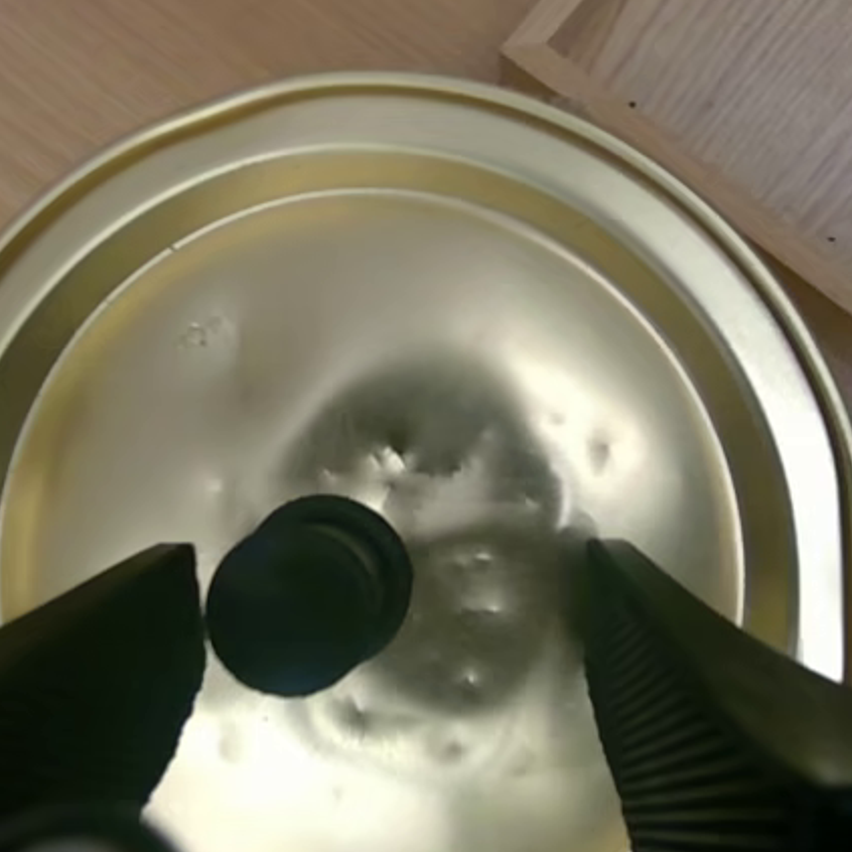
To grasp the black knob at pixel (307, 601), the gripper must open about 2.3 centimetres.
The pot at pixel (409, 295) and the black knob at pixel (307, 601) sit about 5.5 centimetres from each other.
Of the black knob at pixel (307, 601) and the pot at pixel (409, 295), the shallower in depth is the black knob.
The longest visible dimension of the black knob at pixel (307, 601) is 3.2 centimetres.
